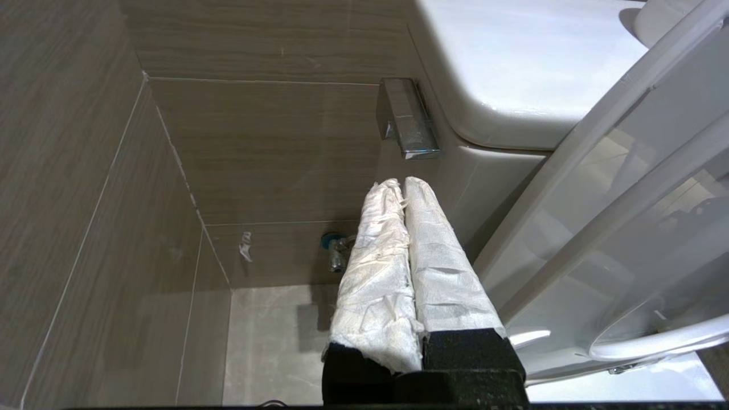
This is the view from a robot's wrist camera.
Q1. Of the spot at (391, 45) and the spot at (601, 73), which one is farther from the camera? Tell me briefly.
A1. The spot at (391, 45) is deeper.

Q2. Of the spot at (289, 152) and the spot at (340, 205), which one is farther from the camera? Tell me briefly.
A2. The spot at (340, 205) is deeper.

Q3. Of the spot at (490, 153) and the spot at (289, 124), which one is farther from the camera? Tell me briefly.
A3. The spot at (289, 124) is deeper.

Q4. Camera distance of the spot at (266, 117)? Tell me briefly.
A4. I'd say 52.8 centimetres.

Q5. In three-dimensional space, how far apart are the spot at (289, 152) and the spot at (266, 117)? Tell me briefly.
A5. They're about 7.1 centimetres apart.

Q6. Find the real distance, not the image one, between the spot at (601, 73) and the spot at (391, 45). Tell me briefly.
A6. Roughly 27.0 centimetres in a straight line.

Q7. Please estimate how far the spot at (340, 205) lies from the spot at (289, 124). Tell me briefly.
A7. Estimated: 20.3 centimetres.

